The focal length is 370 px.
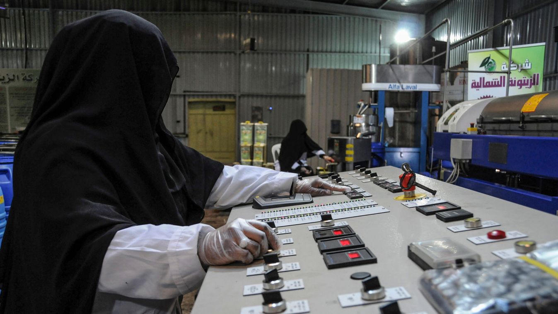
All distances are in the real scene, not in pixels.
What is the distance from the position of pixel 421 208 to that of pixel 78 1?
11342mm

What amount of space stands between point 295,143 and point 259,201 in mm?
4282

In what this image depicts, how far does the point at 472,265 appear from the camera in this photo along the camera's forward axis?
62 cm

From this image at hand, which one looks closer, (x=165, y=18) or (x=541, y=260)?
(x=541, y=260)

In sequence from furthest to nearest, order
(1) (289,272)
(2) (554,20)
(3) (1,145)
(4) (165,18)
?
(4) (165,18) → (2) (554,20) → (3) (1,145) → (1) (289,272)

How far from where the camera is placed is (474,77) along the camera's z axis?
4.88 m

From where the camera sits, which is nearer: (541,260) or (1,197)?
(541,260)

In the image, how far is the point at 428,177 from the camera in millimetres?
1770

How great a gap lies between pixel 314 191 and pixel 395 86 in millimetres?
3641

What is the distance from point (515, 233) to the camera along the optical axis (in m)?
0.91

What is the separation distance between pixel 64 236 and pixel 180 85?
31.9 ft

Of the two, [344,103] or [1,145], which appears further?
[344,103]

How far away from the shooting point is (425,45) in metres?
5.68

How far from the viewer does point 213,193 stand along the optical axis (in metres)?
1.71

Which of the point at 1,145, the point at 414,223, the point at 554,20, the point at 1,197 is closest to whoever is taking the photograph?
the point at 414,223

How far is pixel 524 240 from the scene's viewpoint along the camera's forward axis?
85 centimetres

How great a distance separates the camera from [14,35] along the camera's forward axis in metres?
9.80

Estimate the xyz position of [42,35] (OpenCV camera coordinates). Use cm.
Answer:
(-634, -326, 984)

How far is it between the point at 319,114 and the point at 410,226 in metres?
7.23

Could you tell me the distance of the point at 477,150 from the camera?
2.11 m

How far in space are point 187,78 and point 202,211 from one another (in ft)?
29.9

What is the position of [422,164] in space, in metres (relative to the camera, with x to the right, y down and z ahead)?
(1.92, 0.10, 4.93)

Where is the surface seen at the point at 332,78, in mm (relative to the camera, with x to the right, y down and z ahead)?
(1187, -1753, 8164)
